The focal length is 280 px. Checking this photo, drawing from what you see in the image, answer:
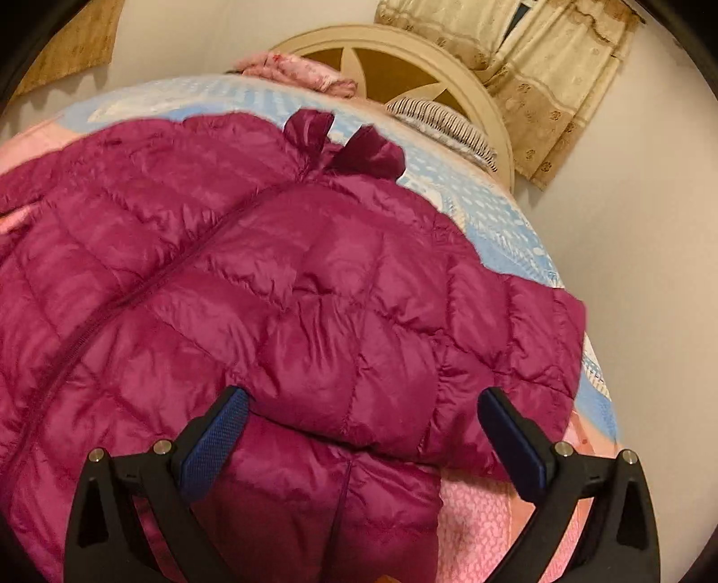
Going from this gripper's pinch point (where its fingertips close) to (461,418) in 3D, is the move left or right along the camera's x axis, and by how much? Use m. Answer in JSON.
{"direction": "right", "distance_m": 0.051}

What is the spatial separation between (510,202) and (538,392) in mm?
911

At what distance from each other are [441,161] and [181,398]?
0.88 m

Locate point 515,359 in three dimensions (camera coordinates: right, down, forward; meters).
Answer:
(0.095, 0.031, 0.154)

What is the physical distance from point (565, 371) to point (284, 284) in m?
0.20

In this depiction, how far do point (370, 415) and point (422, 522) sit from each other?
0.211 ft

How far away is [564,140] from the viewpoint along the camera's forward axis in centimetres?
108.4

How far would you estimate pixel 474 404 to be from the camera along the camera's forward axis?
0.14 meters

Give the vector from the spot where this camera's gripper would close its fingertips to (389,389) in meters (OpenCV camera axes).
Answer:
(0.012, 0.001, 0.001)

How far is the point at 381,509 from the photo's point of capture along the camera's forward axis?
10.6cm

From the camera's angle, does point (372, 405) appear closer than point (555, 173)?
Yes

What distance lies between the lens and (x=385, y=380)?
0.431 ft

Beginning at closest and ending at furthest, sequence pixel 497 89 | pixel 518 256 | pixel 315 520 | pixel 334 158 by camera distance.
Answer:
pixel 315 520
pixel 334 158
pixel 518 256
pixel 497 89

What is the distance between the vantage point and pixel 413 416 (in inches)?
5.12

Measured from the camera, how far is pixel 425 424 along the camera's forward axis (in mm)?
131

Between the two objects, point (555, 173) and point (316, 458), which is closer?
point (316, 458)

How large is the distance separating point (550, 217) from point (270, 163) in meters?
1.84

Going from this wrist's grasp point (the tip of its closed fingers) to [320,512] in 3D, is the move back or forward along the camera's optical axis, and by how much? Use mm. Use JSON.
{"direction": "back", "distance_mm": 31}

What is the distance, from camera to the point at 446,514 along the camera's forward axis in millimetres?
118

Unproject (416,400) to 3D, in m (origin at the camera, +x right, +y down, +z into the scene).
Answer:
(0.027, 0.045, 0.134)

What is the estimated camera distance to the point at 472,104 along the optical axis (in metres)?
1.15

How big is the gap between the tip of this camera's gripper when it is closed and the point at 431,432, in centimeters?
4.3

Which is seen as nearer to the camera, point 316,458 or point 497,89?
point 316,458

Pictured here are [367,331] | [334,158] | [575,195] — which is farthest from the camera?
[575,195]

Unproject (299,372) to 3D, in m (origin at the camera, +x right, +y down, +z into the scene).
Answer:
(-0.028, 0.027, 0.118)

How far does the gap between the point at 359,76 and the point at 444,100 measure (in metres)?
0.52

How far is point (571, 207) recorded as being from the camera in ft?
4.39
